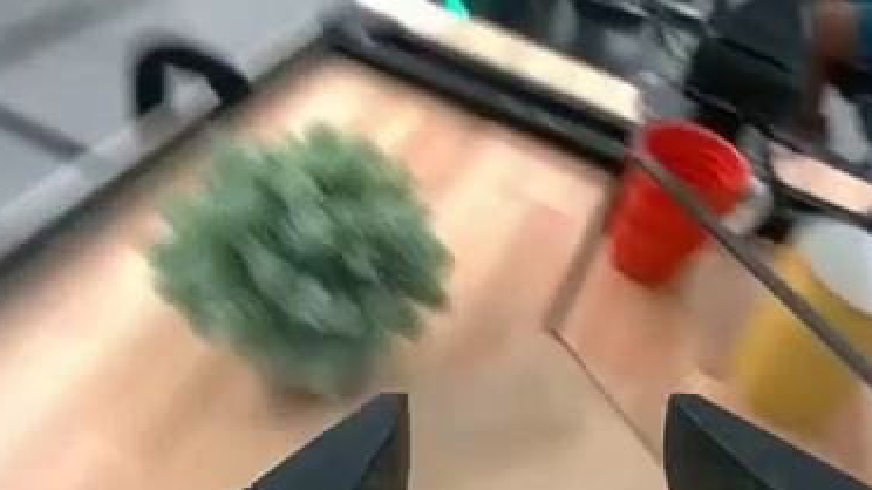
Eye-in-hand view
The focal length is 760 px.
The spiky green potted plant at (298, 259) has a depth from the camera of 36 cm.
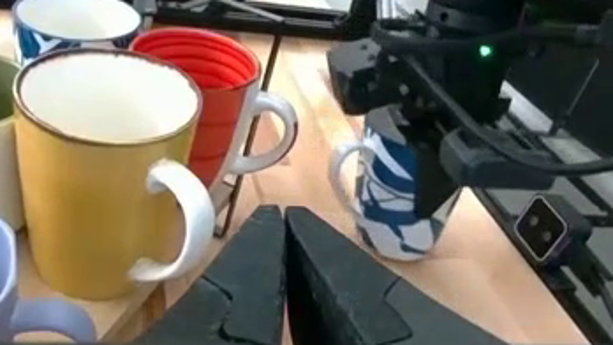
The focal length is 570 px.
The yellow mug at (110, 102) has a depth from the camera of 31 cm.
